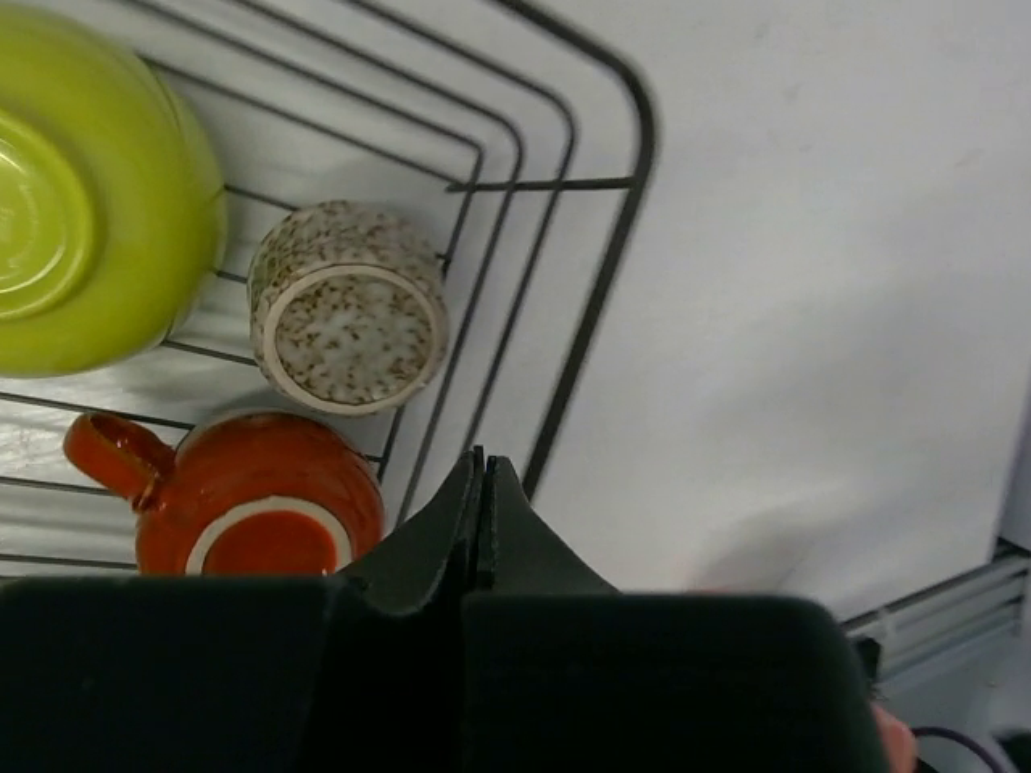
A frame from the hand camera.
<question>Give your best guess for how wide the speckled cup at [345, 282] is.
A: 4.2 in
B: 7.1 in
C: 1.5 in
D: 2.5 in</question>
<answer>D</answer>
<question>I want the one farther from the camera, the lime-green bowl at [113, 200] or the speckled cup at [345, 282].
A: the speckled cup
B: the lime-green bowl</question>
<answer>A</answer>
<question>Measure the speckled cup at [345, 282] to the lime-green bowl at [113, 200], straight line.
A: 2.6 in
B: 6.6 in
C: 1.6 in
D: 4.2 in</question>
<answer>A</answer>
